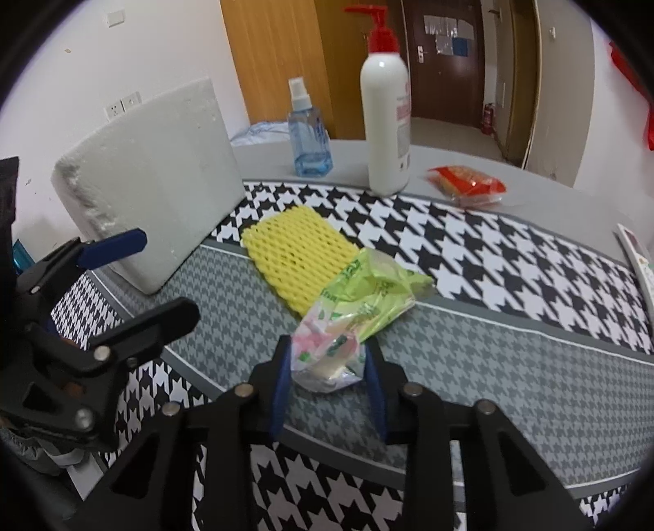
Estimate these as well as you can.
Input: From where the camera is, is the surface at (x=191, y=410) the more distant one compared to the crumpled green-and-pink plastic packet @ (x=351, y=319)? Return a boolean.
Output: False
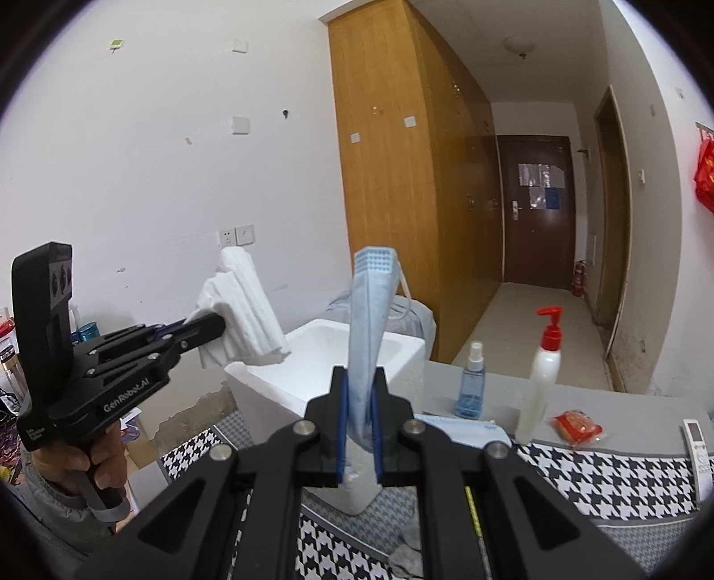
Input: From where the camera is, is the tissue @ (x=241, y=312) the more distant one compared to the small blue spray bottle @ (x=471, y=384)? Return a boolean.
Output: False
